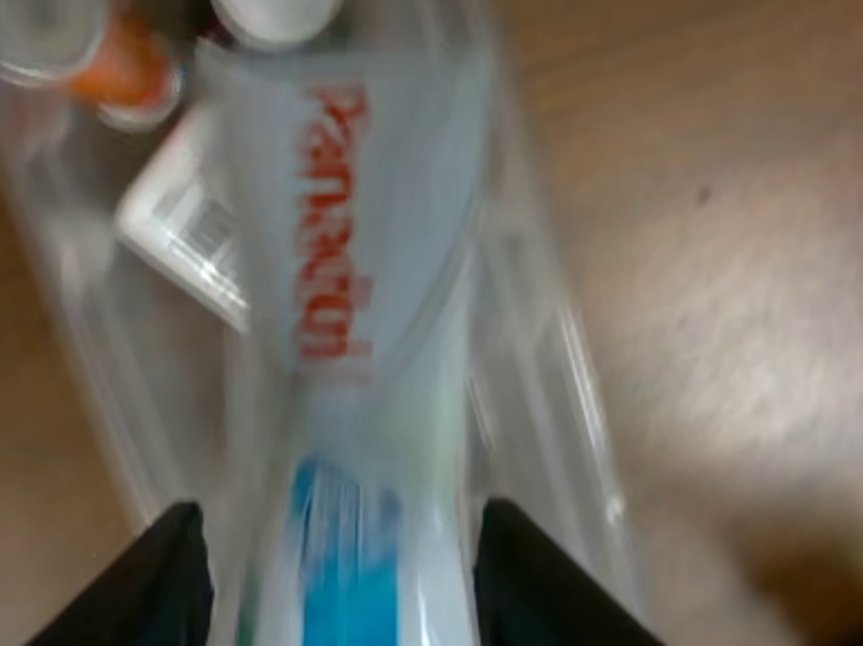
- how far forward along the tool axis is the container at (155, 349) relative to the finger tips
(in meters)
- Roughly 0.178 m.
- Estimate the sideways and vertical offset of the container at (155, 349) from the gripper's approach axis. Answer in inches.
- Move the gripper 3.0 in left and 3.2 in down.
